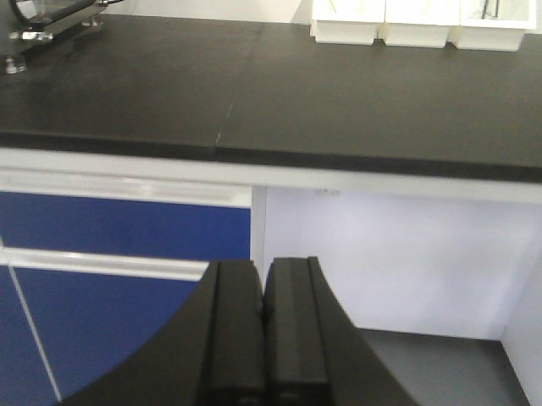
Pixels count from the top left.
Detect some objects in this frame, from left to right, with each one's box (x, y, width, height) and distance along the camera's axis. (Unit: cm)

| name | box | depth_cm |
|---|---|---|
| blue drawer cabinet | [0, 192, 251, 69] | 63.8 |
| blue drawer cabinet | [15, 269, 181, 129] | 74.5 |
| white plastic bin | [311, 0, 74, 45] | 91.6 |
| white plastic bin | [379, 0, 82, 47] | 90.2 |
| white plastic bin | [449, 0, 87, 52] | 88.8 |

